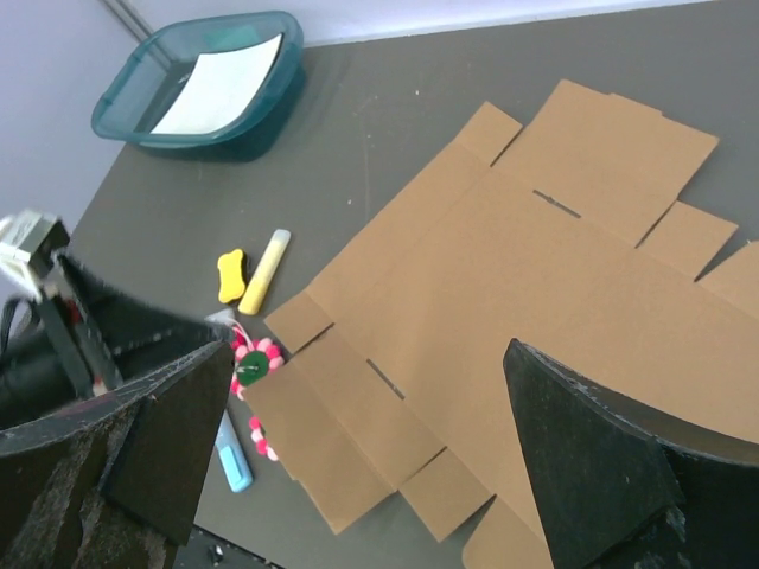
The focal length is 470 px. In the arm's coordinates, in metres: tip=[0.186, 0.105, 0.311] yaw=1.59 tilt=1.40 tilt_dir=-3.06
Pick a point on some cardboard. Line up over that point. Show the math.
Cardboard: at (549, 236)
Going straight down, the gripper lands at: (495, 473)
Gap right in the image ~ 0.083 m
Gap up in the image ~ 0.223 m
Image right, in the arm's axes = (cos(yaw), sin(yaw)) = (cos(1.59), sin(1.59)) = (-0.019, 1.000)
Image up, in the arm's axes = (-sin(yaw), cos(yaw)) = (-1.000, -0.019)
Move = gap right * image right + gap up * image up = 0.083 * (-0.019, 1.000) + 0.223 * (-1.000, -0.019) = (-0.225, 0.079) m
New position = tip + move = (0.186, 0.105) + (-0.225, 0.079) = (-0.039, 0.184) m
Distance to move = sqrt((-0.225)**2 + 0.079**2) = 0.238 m
Lined up before moving (within 0.02 m)? 0.238 >= 0.02, so no
